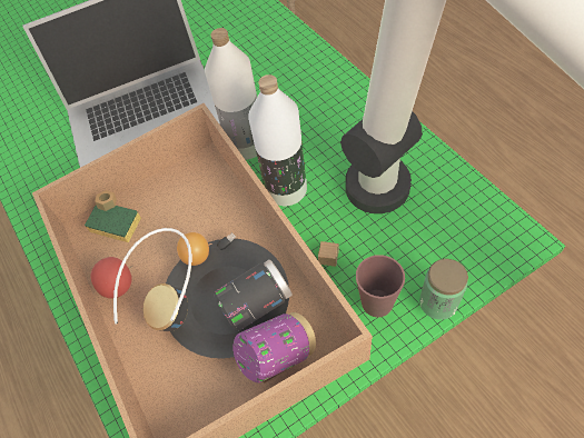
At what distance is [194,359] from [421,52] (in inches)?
24.97

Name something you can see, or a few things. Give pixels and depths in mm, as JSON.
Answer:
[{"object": "can", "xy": [164, 307], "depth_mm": 986}, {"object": "bottle", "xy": [231, 90], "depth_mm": 1054}, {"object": "nut", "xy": [106, 200], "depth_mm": 1142}, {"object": "jar", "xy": [274, 346], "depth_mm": 884}]

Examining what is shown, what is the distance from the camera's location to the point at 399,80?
0.835 metres

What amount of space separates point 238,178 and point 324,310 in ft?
1.140

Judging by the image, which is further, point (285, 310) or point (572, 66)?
point (285, 310)

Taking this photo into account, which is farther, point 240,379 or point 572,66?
point 240,379

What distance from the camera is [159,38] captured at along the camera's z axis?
133.2 centimetres

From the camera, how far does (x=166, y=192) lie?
120.5cm

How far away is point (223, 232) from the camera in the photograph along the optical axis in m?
1.140

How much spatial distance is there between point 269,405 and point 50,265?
57.4 cm

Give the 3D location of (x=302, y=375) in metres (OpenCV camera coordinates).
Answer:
(0.014, 0.239, 0.860)

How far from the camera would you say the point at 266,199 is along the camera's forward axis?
103.7 centimetres

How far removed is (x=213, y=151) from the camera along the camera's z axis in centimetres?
125.2

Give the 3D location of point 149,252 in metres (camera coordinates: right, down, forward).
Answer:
(-0.294, 0.070, 1.130)

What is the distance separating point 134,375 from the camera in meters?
0.998

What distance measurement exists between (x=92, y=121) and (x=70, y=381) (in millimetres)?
946

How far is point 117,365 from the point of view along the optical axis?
0.962 m
